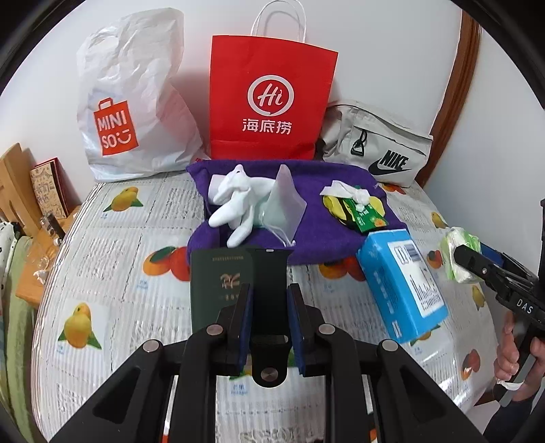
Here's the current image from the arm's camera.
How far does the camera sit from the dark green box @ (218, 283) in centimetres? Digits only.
18.7
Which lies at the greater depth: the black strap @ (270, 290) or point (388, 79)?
point (388, 79)
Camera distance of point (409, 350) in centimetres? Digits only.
21.5
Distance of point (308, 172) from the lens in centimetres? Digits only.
41.6
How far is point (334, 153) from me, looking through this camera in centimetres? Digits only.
45.2
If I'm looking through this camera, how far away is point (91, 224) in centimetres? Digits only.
27.2
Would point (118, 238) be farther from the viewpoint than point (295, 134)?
no
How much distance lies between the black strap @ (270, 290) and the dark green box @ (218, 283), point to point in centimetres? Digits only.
8.2
